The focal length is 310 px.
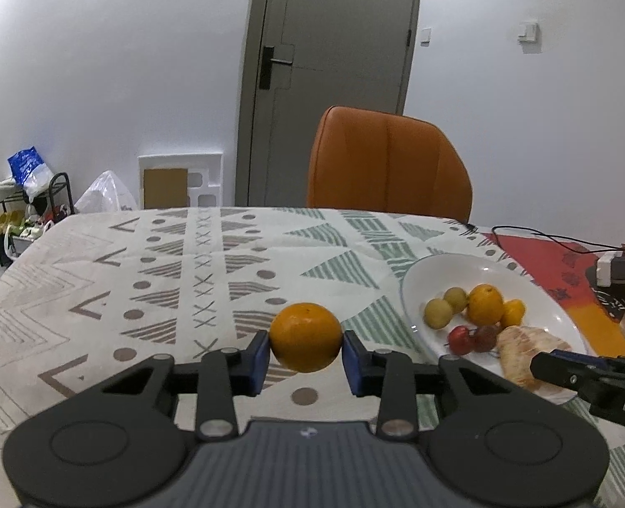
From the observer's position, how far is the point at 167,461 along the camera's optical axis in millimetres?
44

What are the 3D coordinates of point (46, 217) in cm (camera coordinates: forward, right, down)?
(121.1, -144.2, -21.2)

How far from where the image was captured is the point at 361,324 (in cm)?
25.9

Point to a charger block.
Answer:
[616,269]

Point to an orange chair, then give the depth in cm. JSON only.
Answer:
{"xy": [388, 163], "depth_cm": 74.9}

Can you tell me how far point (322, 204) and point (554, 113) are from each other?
0.822 m

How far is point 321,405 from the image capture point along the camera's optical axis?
0.188m

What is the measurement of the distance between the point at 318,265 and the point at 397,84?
158.2 cm

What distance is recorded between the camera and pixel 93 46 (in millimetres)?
1003

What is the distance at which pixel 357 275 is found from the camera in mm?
324

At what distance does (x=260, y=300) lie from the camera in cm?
26.7

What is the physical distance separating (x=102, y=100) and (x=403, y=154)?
4.854ft

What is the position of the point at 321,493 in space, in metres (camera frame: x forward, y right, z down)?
(0.041, 0.002, 0.040)

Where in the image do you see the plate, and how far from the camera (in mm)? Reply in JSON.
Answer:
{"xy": [435, 273], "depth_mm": 297}

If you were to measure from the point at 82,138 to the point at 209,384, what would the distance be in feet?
5.893

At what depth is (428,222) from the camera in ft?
1.623

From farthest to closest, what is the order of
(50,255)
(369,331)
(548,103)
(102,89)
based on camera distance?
(102,89) > (548,103) > (50,255) > (369,331)

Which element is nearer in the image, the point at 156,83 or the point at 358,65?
the point at 156,83

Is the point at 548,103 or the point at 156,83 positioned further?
the point at 156,83

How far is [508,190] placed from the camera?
943mm
